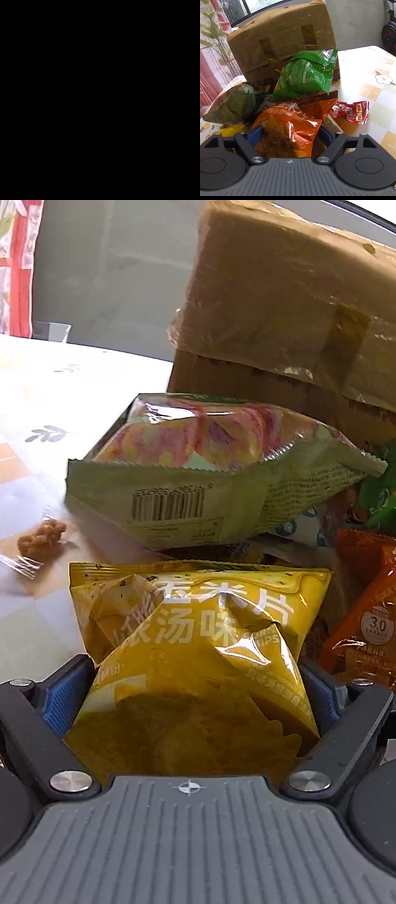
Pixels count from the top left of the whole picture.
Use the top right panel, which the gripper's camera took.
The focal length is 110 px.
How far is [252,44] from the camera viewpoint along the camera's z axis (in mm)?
257

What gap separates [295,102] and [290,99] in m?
0.026

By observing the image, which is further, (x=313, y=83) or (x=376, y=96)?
(x=376, y=96)

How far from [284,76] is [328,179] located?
16.2 cm

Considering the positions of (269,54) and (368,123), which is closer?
(368,123)

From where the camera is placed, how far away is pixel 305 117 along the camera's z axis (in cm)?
12.4

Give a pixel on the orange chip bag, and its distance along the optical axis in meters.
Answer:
(291, 122), 0.116 meters

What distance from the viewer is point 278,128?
0.116 meters

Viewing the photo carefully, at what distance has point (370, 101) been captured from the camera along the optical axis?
212 millimetres

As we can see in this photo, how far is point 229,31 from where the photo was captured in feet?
2.146

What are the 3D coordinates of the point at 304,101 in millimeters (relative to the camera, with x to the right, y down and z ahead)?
(8, 4, 151)

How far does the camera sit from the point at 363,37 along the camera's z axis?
128.8 centimetres

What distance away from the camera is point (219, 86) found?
587 mm

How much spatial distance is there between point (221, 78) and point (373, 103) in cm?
78.7

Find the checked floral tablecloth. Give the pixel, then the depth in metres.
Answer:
[381, 93], 0.216 metres

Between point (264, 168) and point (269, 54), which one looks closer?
point (264, 168)

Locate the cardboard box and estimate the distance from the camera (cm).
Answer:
(279, 36), 24.0 cm

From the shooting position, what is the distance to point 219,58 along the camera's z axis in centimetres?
59.1

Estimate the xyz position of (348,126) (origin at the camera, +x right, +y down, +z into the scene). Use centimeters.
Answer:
(9.4, 5.1, 18.9)

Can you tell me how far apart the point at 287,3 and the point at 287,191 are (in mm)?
1610
